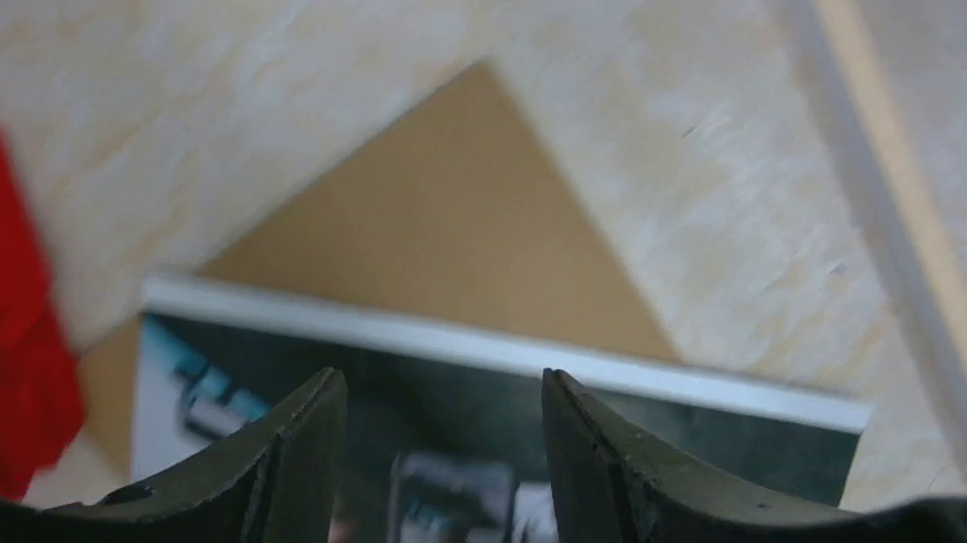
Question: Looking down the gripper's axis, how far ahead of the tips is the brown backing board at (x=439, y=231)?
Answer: 0.145 m

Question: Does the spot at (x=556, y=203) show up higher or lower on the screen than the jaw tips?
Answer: higher

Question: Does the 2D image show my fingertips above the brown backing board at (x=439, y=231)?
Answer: no

